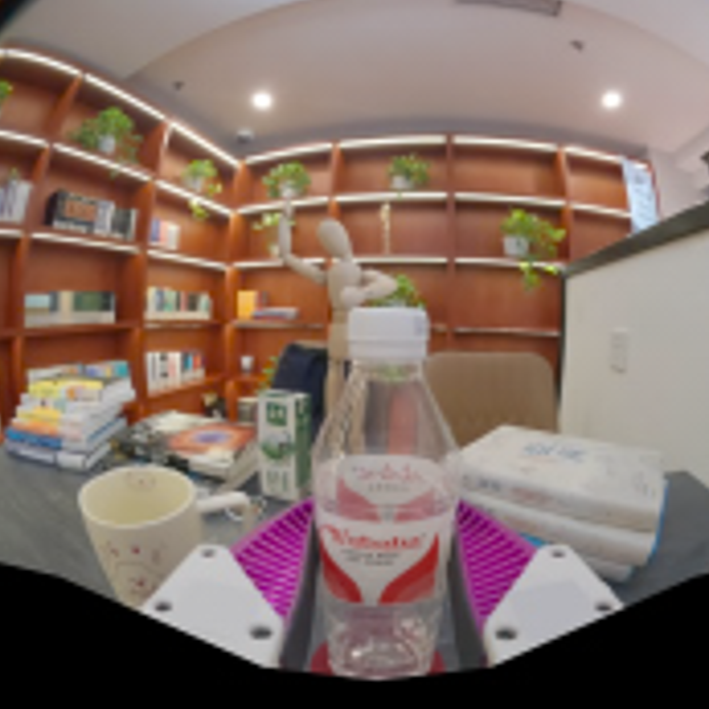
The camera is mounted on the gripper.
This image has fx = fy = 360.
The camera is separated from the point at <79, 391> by 0.48 meters.
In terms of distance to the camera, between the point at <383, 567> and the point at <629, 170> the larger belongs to the point at <629, 170>.
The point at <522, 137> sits 1.97 meters from the camera.
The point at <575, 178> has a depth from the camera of 2.02 meters.
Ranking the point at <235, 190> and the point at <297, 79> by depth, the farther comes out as the point at <235, 190>.
